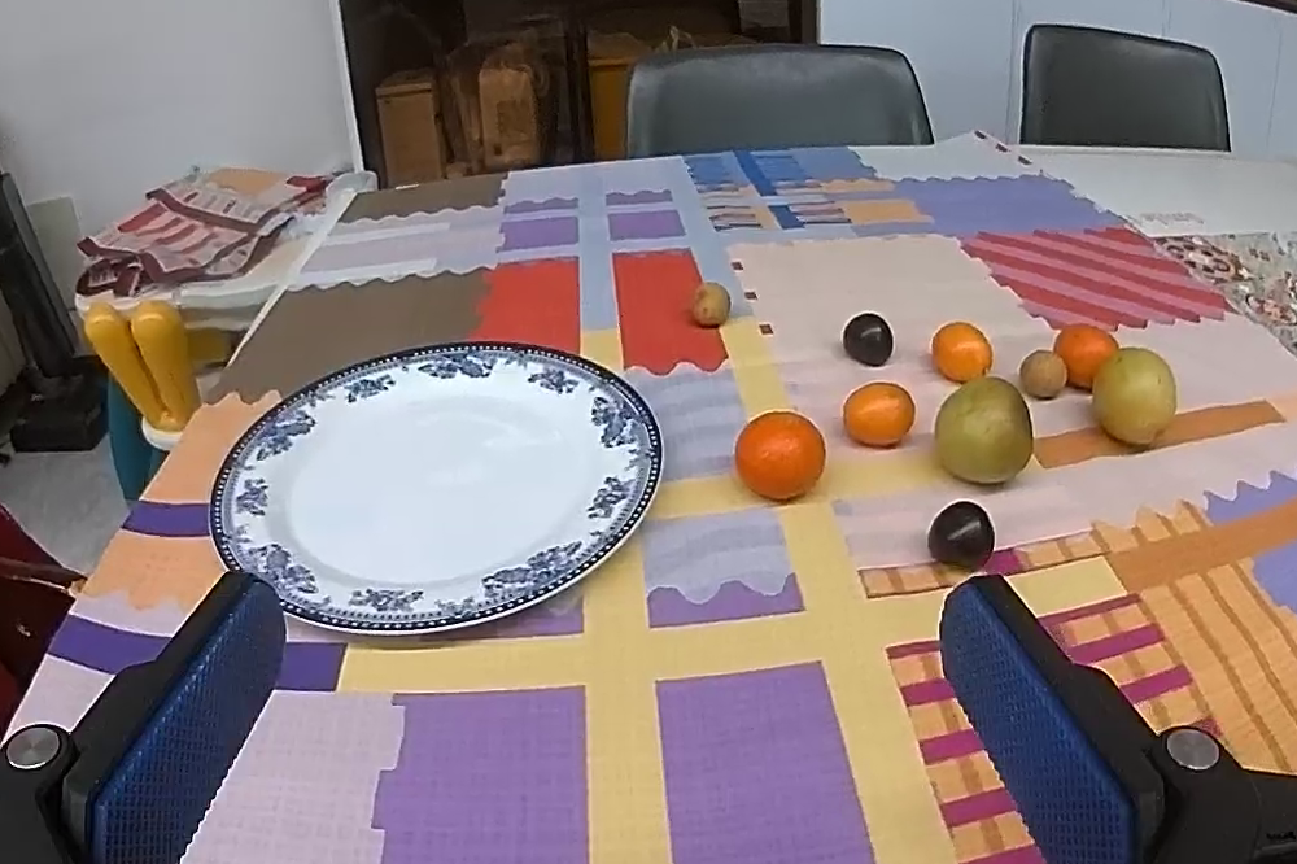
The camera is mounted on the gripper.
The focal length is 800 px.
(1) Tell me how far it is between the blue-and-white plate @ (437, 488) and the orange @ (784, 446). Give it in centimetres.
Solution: 16.0 centimetres.
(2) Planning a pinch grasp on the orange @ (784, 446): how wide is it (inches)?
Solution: 1.6 inches.
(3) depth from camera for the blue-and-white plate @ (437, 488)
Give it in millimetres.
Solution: 366 millimetres.
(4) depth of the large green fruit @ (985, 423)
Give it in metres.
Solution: 0.321 metres.
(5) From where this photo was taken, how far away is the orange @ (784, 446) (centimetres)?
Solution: 33.4 centimetres.
